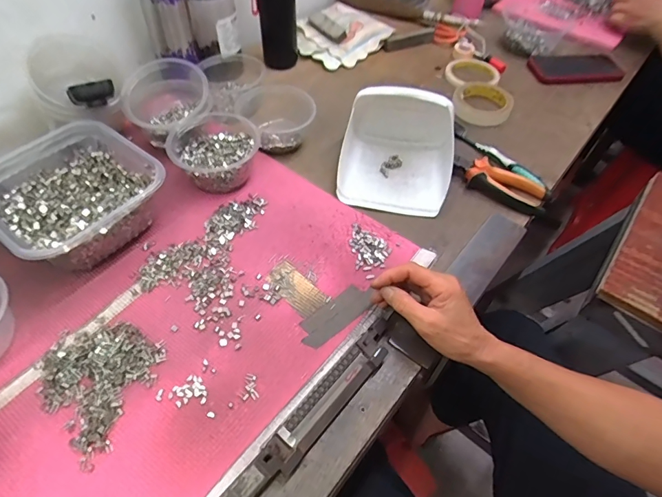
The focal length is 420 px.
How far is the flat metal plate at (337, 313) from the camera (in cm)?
46.0
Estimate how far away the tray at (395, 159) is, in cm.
58.0
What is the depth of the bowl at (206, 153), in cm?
57.2
